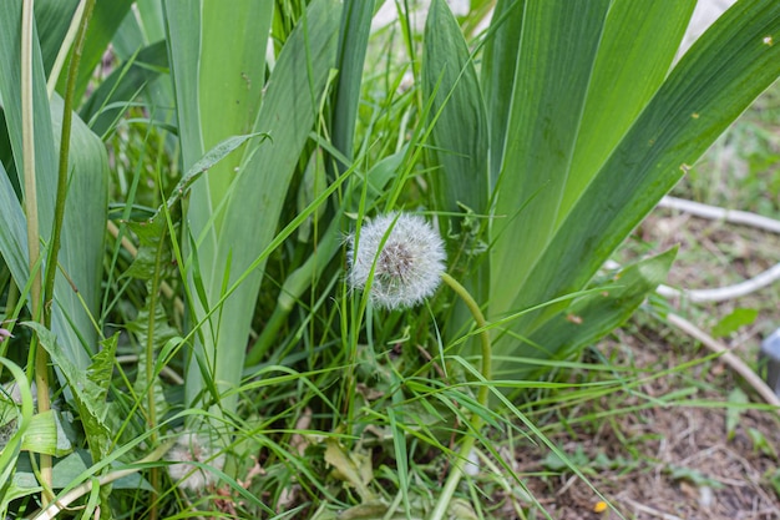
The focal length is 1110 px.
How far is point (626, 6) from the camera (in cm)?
52.3
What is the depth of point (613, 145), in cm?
55.9
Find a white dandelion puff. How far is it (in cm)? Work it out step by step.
Pixel: (398, 260)
Endpoints: (350, 266), (445, 255)
Size in the image = sqrt((445 - 350)^2 + (266 - 255)^2) = 96 px
Physical size ≈ 4.3 cm
Distance from the camera = focal length * physical size / size in the image = 1110 * 4.3 / 96 = 49.7 cm
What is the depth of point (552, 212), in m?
0.57
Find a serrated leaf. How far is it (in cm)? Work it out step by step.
Pixel: (80, 393)
Endpoints: (39, 323), (110, 450)
Size in the image = sqrt((110 - 39)^2 + (450 - 323)^2) = 145 px
Physical size ≈ 6.1 cm
Distance from the camera = focal length * physical size / size in the image = 1110 * 6.1 / 145 = 46.7 cm
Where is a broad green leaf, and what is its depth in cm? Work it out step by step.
Pixel: (592, 314)
Endpoints: (497, 375), (675, 253)
Size in the image = sqrt((675 - 497)^2 + (375 - 253)^2) = 216 px
Physical size ≈ 11.6 cm
Distance from the camera = focal length * physical size / size in the image = 1110 * 11.6 / 216 = 59.6 cm
